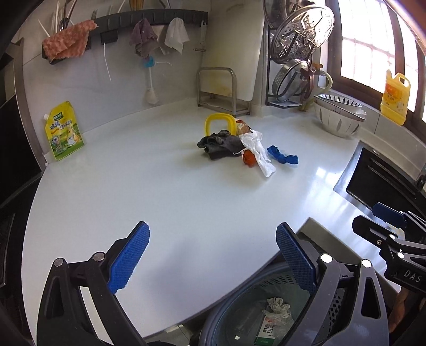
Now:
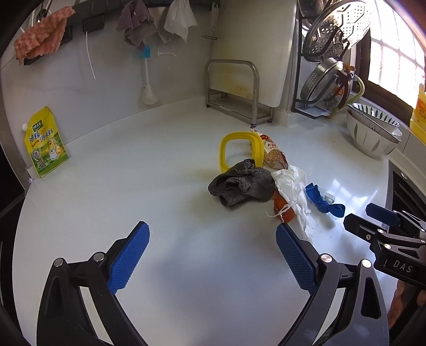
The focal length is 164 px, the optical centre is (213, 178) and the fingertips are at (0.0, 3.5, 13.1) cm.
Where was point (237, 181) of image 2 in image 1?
[214, 137]
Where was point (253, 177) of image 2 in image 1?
[226, 137]
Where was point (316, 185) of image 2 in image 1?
[276, 147]
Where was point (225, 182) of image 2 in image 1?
[207, 139]
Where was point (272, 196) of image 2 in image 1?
[242, 152]
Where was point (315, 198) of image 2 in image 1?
[275, 153]
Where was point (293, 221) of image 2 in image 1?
[254, 164]
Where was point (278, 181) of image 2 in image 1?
[242, 138]
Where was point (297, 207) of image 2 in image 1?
[256, 152]
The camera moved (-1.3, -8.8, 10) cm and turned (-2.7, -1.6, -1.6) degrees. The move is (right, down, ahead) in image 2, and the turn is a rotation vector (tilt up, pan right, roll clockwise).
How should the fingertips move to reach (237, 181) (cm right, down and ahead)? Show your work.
Same point in image 1: (214, 137)
Lens distortion: small
With the camera's turn undone = (214, 137) rotated by (2.7, 1.6, 1.6) degrees = (220, 129)
Shift in y = 129 - 181 = -52 px
Pixels from centre = 129 - 178 = -49 px
Depth = (focal length * move down - pixels from centre * move ahead) / shift = (164 * (-8.8) - (-49) * 10) / (-52) = (-1443.2 - (-490)) / (-52) = -953.2 / (-52) = 18.3 cm
Right of the camera = (x - centre x) * depth / focal length = (237 - 213) * 18.3 / 164 = 2.7 cm
Down from the camera = (y - centre y) * depth / focal length = (181 - 178) * 18.3 / 164 = 0.3 cm
Offset = (right, down, depth) - fingertips = (2.7, 0.3, 18.3) - (0.0, 3.5, 13.1) = (2.7, -3.2, 5.2) cm
Would closing now pinch that exact spot? no
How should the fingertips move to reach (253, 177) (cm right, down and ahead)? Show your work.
Same point in image 1: (226, 137)
Lens distortion: small
With the camera's turn undone = (226, 137) rotated by (2.7, 1.6, 1.6) degrees = (232, 129)
Shift in y = 129 - 177 = -48 px
Pixels from centre = 129 - 178 = -49 px
Depth = (focal length * move down - pixels from centre * move ahead) / shift = (164 * (-8.8) - (-49) * 10) / (-48) = (-1443.2 - (-490)) / (-48) = -953.2 / (-48) = 19.9 cm
Right of the camera ≈ 5.0 cm
Down from the camera ≈ -0.1 cm
Offset = (right, down, depth) - fingertips = (5.0, -0.1, 19.9) - (0.0, 3.5, 13.1) = (5.0, -3.6, 6.8) cm
Would closing now pinch that exact spot? no
